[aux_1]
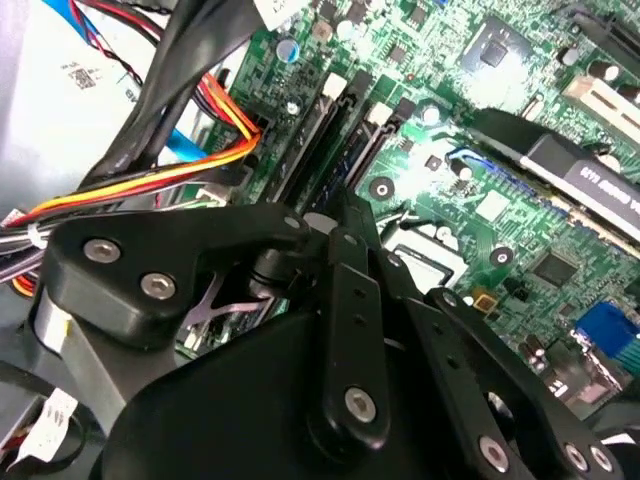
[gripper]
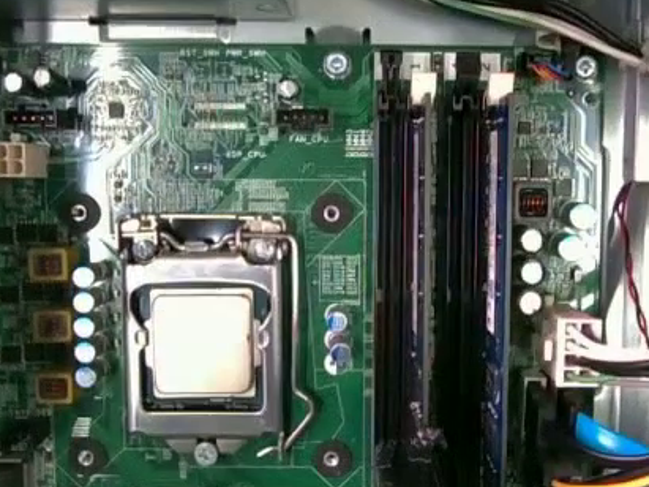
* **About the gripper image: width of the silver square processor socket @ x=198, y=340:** 30mm
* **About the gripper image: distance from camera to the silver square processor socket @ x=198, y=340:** 183mm
